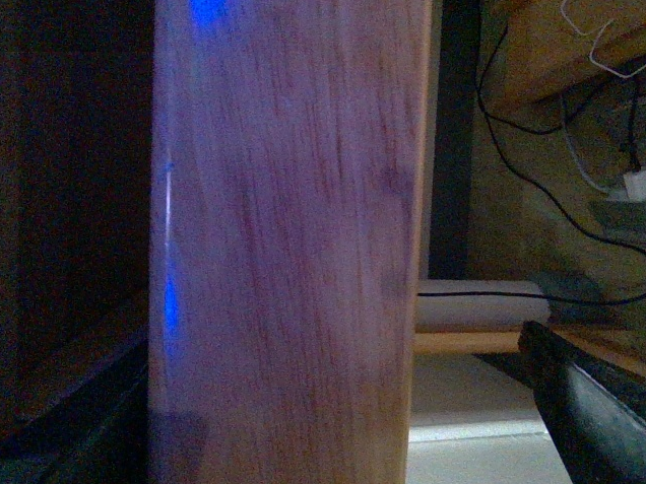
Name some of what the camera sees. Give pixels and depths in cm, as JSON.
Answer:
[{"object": "wooden board", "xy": [291, 253], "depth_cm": 7.1}]

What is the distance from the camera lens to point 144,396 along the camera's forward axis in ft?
0.245

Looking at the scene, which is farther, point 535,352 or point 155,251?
point 535,352

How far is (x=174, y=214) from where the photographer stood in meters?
0.068

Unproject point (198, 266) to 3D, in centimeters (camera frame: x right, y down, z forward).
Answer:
(-2.1, 0.4, 6.9)

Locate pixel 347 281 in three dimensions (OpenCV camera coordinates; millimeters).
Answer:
(4, 7, 73)

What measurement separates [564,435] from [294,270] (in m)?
0.068

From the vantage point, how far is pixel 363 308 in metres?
0.073

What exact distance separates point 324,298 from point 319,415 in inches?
0.86

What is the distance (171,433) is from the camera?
0.233ft

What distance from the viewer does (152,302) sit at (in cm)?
7.0

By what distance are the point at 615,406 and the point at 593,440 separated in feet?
0.033

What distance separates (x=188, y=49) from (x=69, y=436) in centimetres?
6.5

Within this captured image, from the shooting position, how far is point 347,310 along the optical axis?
73 mm

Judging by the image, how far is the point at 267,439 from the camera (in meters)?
0.073

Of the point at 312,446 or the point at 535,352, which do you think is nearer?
the point at 312,446

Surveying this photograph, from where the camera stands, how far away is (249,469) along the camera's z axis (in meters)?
0.073
